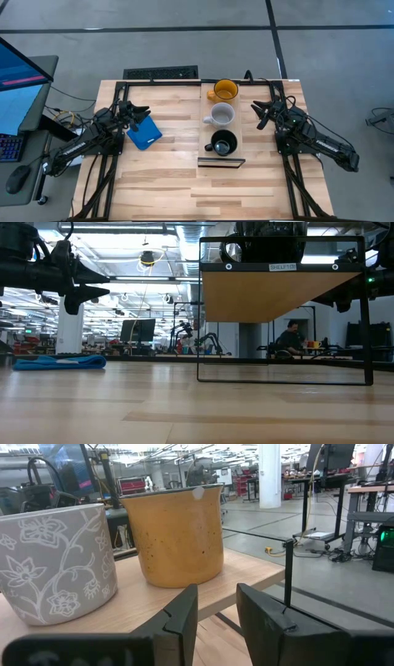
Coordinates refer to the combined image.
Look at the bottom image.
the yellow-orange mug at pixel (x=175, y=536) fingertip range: 92 mm
